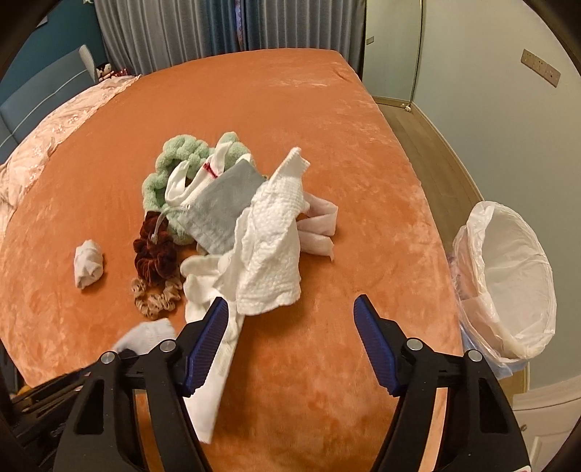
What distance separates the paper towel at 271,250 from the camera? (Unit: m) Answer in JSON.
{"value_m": 0.163}
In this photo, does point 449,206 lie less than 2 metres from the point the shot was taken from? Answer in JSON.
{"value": true}
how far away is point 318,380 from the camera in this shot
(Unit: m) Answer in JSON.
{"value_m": 0.177}
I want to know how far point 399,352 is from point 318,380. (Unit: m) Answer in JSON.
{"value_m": 0.135}
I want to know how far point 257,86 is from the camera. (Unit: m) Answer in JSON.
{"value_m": 0.547}
